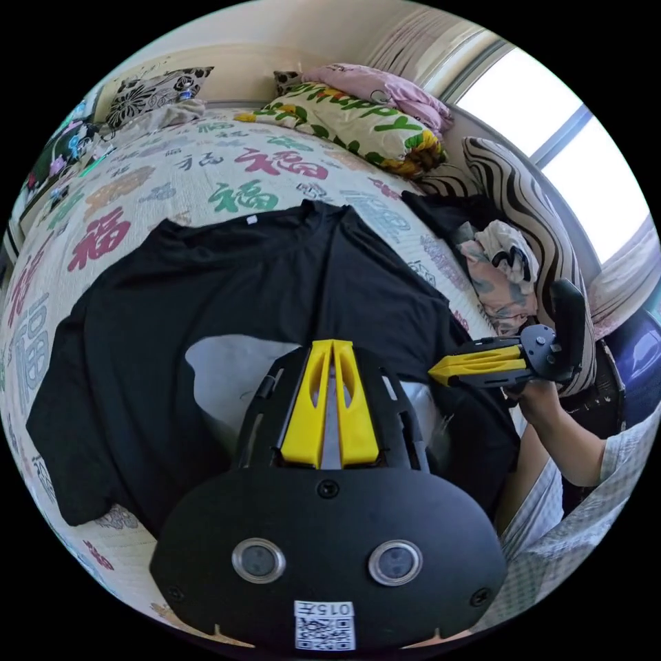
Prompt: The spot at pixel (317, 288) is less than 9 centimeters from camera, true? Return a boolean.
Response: False

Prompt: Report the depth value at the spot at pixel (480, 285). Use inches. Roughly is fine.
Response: ~15 inches

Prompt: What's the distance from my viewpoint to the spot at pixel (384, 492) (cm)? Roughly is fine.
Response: ~4 centimeters

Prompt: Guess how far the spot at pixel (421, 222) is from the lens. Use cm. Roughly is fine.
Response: ~42 centimeters

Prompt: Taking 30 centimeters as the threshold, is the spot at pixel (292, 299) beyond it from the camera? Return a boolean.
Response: False

